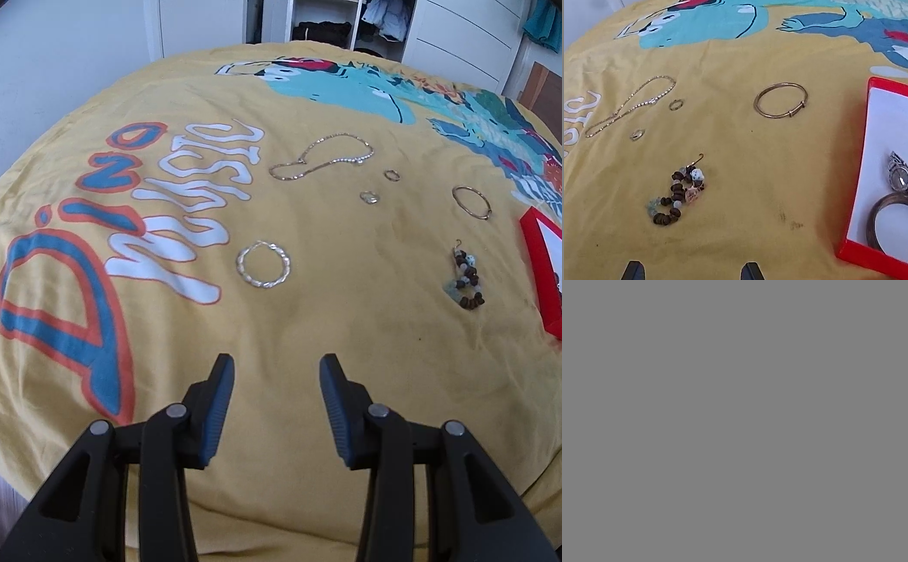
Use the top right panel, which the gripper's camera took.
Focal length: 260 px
Query: the yellow bedspread at (729,176) or the red box at (893,264) nearer to camera
Result: The red box sits closer.
Query: Please determine whether the surface at (861,198) is closer to the camera than the surface at (897,73). (Y/N)
Result: Y
Query: How far from the yellow bedspread at (729,176) is the surface at (897,73)?
Result: My estimate is 29.6 cm.
Query: How far away from the viewer does the surface at (897,224) sit?
Result: That's 18.9 cm.
Query: Is the surface at (738,259) or is the surface at (763,102) the farther one from the camera?
Result: The surface at (763,102), I'd say.
Query: Check which of the surface at (596,270) and the surface at (630,185) is farther from the camera.
Result: The surface at (630,185) is further away.
